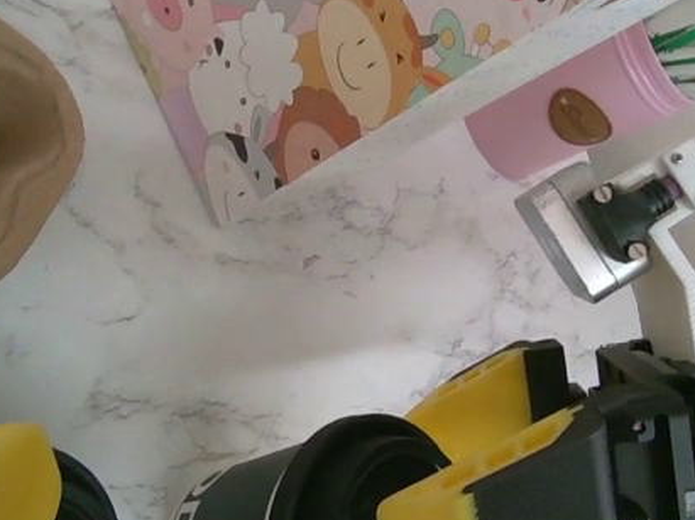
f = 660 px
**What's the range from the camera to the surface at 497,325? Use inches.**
About 19.4 inches

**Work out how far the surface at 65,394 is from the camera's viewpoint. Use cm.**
About 27.8 centimeters

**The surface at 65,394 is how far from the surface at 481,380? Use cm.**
About 17.1 centimeters

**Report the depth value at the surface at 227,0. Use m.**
About 0.297 meters

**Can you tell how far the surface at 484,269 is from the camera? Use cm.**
About 50.2 centimeters

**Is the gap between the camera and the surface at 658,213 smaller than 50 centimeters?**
Yep

